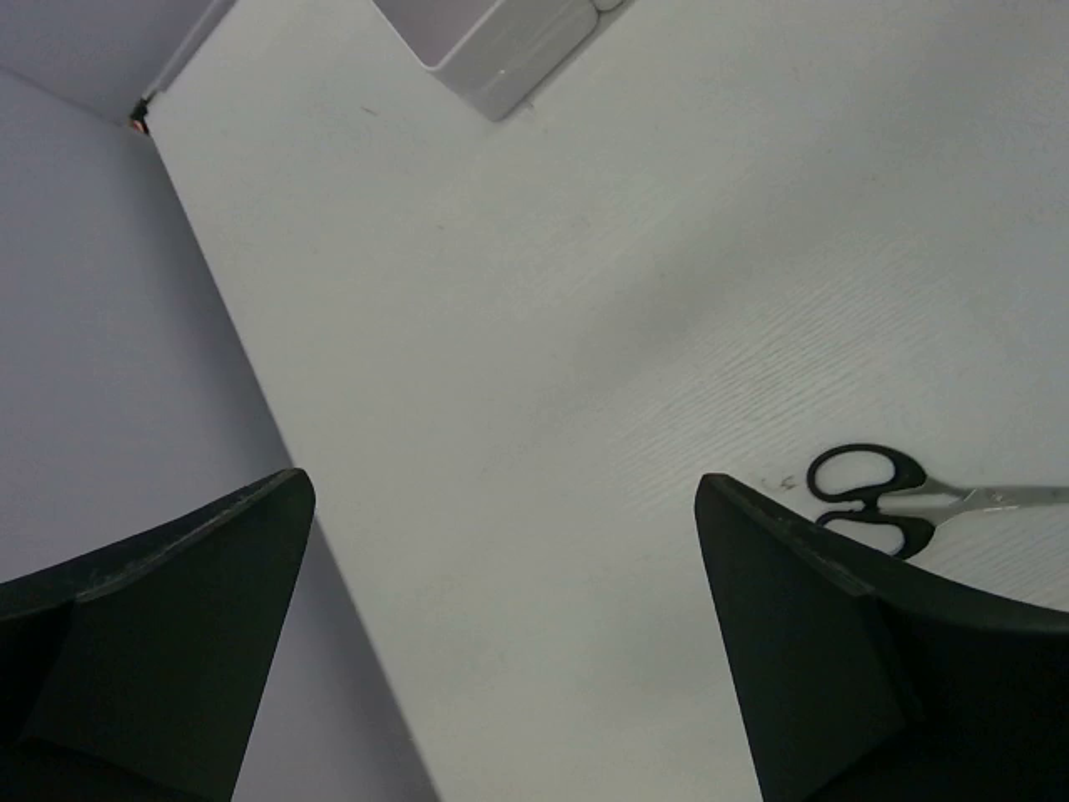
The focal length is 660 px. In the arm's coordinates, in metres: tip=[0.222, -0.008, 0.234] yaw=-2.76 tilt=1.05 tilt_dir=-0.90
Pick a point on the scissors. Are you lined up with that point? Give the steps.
Scissors: pixel (872, 495)
Going straight down, the gripper lands at: (711, 482)
Offset right in the image ≈ 0.078 m
Offset up in the image ≈ -0.007 m
Image right, in the arm's axes = (cos(yaw), sin(yaw)) = (cos(-2.76), sin(-2.76)) = (-0.928, -0.372)
Image up, in the arm's axes = (-sin(yaw), cos(yaw)) = (0.372, -0.928)
Move = offset right * image right + offset up * image up = 0.078 * (-0.928, -0.372) + (-0.007) * (0.372, -0.928) = (-0.075, -0.023) m
Goal = tip + move = (0.222, -0.008) + (-0.075, -0.023) = (0.147, -0.031) m
Length of the move = sqrt((-0.075)^2 + (-0.023)^2) = 0.078 m
Lined up (within 0.02 m)? 0.078 >= 0.02, so no
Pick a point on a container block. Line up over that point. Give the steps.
Container block: pixel (501, 50)
Going straight down, the gripper lands at: (711, 482)
Offset right in the image ≈ -0.098 m
Offset up in the image ≈ 0.244 m
Image right, in the arm's axes = (cos(yaw), sin(yaw)) = (cos(-2.76), sin(-2.76)) = (-0.928, -0.372)
Image up, in the arm's axes = (-sin(yaw), cos(yaw)) = (0.372, -0.928)
Move = offset right * image right + offset up * image up = -0.098 * (-0.928, -0.372) + 0.244 * (0.372, -0.928) = (0.182, -0.190) m
Goal = tip + move = (0.222, -0.008) + (0.182, -0.190) = (0.404, -0.198) m
Length of the move = sqrt(0.182^2 + (-0.190)^2) = 0.263 m
Lined up already (within 0.02 m)? 0.263 >= 0.02, so no
